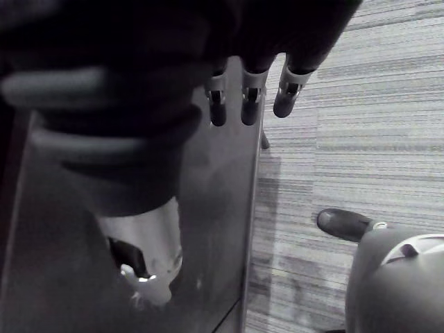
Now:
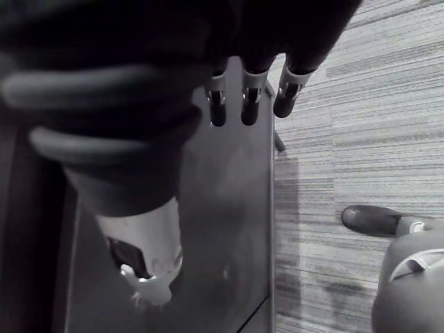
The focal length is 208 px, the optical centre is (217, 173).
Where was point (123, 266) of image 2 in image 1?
on the gripper
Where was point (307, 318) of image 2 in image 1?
[275, 315]
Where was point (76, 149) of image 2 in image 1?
on the gripper
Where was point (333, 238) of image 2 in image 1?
[306, 240]
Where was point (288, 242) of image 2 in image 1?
[263, 240]
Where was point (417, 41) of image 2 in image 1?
[408, 53]
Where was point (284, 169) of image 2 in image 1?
[267, 168]
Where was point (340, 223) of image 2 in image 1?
[315, 225]
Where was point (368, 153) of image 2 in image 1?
[348, 159]
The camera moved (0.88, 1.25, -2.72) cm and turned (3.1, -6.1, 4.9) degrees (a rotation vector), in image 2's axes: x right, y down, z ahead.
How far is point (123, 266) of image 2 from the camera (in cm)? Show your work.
In image 1: it moves with the camera, so can't triangulate
Depth ≈ 8.1 cm
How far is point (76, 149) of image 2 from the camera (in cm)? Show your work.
In image 1: it moves with the camera, so can't triangulate
Depth ≈ 4.9 cm
